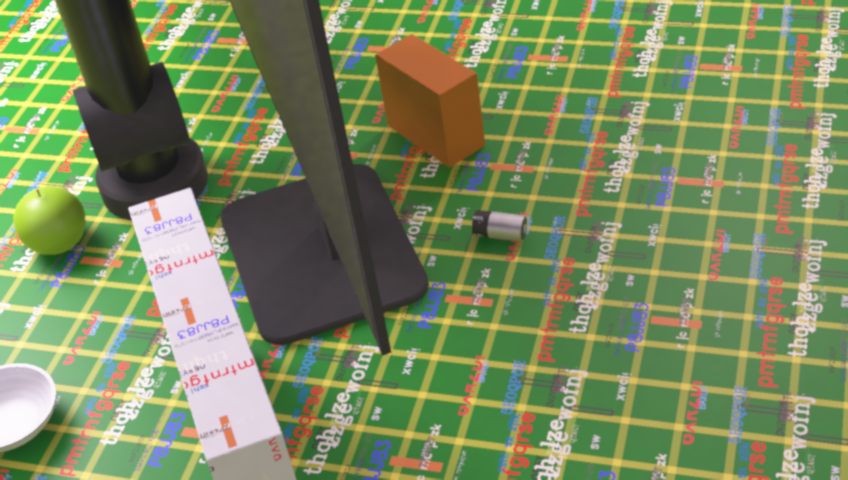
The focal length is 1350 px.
is the box at [209, 343] more distant from the lens than the monitor at [286, 217]
(1) No
(2) Yes
1

between the battery at [499, 225] and the spot at pixel [419, 31] which is further from camera
(1) the battery at [499, 225]
(2) the spot at pixel [419, 31]
2

Report the depth value at the spot at pixel [307, 458].
(1) 0.26 m
(2) 0.55 m
(3) 1.17 m
(4) 0.12 m
3

I want to know how far the spot at pixel [151, 131] is from the camera.
(1) 1.37 m
(2) 0.69 m
1

How far is the box at [209, 343] away from the battery at [499, 225]?
(1) 0.41 m
(2) 0.88 m
1

The spot at pixel [127, 192] — depth?
(1) 3.04 m
(2) 0.30 m
(3) 1.41 m
(4) 0.65 m
3

What's the as-the-crow-flies distance from the monitor at [286, 217] to the spot at pixel [419, 31]?
(1) 0.35 m
(2) 0.65 m
(3) 0.11 m
(4) 0.19 m
1

Is distance camera to the spot at pixel [383, 479] smaller than 2 m?
(1) No
(2) Yes
2

